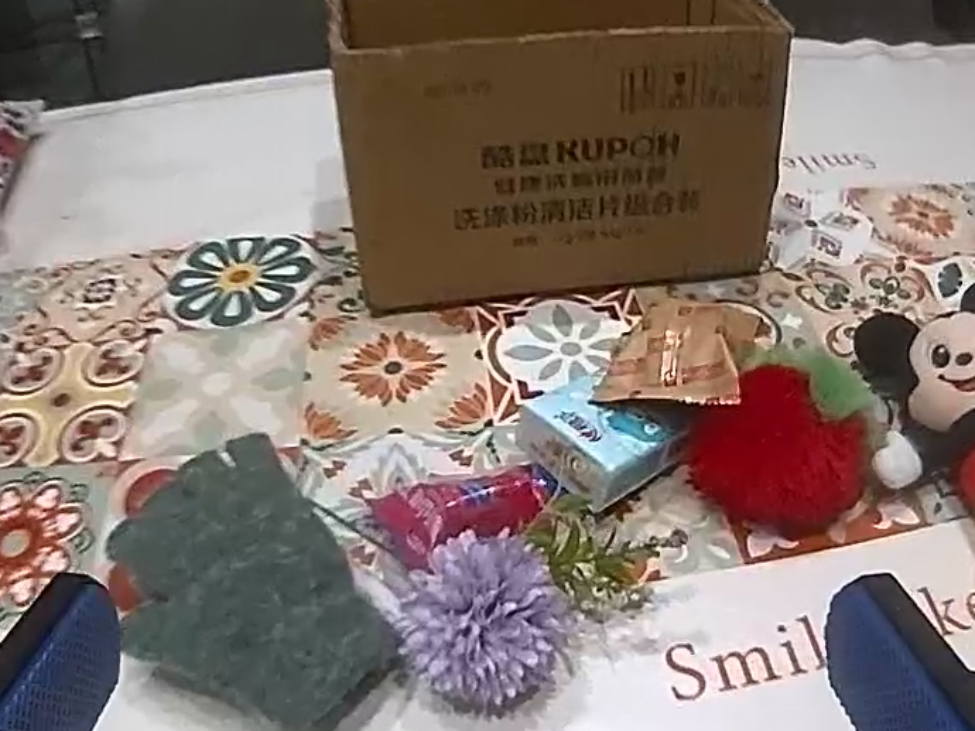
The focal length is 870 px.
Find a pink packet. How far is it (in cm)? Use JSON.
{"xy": [458, 505], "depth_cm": 33.0}
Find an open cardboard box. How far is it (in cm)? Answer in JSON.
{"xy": [561, 136], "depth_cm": 42.0}
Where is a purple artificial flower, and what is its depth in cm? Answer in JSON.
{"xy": [482, 624], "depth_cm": 27.0}
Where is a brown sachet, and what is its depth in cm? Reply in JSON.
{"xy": [674, 352], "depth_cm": 35.3}
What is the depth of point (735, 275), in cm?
49.2
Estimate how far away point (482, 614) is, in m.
0.27
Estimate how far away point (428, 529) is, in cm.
32.9
